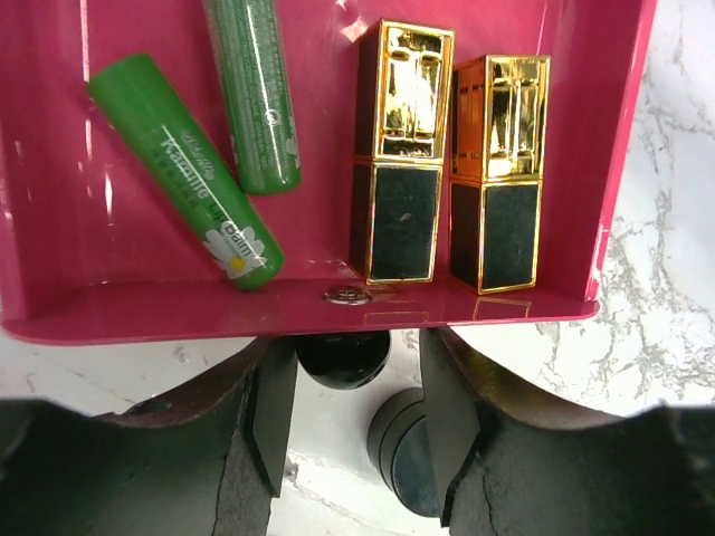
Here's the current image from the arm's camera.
To put the green tube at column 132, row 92 dead centre, is aiming the camera a bit more to the right the correct fix?

no

If this photo were flipped top-to-bottom, on which side of centre would the green tube be: left or right?

left

